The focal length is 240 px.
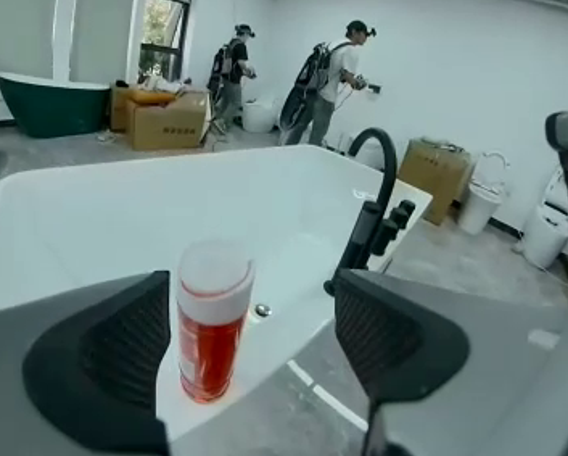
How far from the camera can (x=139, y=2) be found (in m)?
1.756

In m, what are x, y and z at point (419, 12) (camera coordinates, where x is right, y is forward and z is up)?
(1.755, 2.019, 2.415)

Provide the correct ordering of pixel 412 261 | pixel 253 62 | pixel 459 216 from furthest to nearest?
pixel 253 62 > pixel 459 216 > pixel 412 261

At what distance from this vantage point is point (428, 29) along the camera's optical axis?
2.066 m

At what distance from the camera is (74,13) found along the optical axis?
137.9 cm

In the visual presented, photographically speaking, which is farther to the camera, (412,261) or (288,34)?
(288,34)

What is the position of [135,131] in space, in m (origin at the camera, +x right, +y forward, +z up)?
(-1.343, 1.821, 0.827)

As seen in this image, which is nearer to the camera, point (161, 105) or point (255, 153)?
point (255, 153)

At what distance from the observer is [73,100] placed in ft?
5.186

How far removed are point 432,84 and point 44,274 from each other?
3.507 m

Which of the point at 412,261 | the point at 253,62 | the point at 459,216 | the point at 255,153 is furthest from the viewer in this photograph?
the point at 253,62

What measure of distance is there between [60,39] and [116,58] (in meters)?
0.746

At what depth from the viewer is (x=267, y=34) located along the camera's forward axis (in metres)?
3.284

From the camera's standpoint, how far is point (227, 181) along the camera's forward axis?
945mm

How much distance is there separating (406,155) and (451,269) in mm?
1084

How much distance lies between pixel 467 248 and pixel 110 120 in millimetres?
3736

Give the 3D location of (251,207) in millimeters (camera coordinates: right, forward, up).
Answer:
(-141, 1069, 90)

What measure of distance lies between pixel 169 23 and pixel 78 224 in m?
3.501

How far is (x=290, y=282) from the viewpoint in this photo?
1036 mm

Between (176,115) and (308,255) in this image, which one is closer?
(308,255)

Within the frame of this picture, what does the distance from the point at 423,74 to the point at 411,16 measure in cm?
75.4

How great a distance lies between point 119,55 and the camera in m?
2.071

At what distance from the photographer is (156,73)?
8.903 feet
